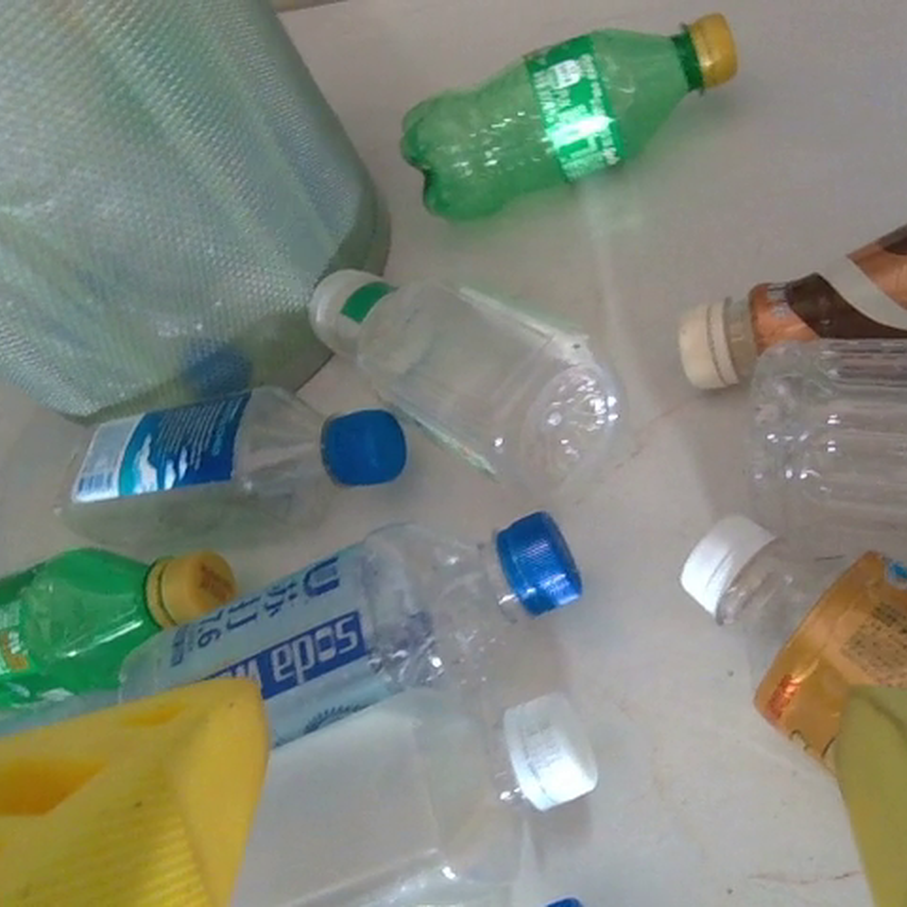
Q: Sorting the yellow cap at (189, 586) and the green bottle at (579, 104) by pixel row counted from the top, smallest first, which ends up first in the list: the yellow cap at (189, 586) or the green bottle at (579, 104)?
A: the green bottle
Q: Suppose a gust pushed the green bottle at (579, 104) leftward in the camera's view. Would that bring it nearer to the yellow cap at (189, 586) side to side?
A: yes
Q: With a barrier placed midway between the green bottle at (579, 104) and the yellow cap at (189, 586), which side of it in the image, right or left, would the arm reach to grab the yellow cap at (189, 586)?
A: left
